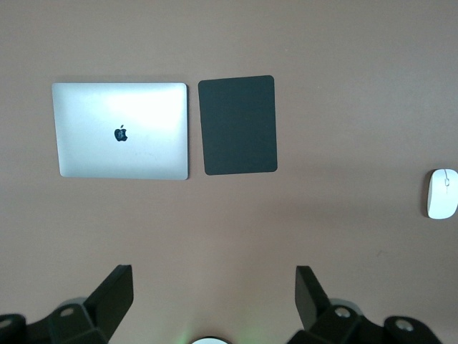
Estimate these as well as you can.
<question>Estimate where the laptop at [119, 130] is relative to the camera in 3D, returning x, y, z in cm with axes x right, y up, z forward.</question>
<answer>(-25.1, 10.0, 62.2)</answer>
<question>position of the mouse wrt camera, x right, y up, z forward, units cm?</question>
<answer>(45.8, -4.4, 59.5)</answer>
